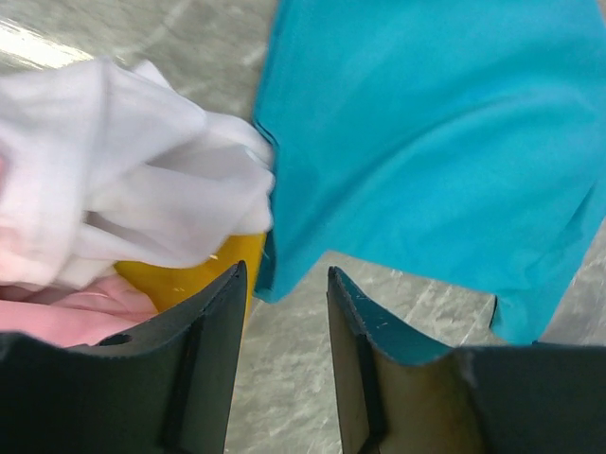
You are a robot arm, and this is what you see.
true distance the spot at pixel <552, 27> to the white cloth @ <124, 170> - 35.2 centimetres
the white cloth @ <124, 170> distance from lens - 15.0 centimetres
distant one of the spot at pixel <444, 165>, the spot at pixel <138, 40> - The spot at pixel <444, 165>
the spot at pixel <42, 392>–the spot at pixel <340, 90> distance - 25.4 centimetres
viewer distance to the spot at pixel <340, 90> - 25.8 centimetres
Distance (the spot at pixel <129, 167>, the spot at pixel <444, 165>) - 25.9 centimetres
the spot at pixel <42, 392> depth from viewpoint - 3.9 centimetres
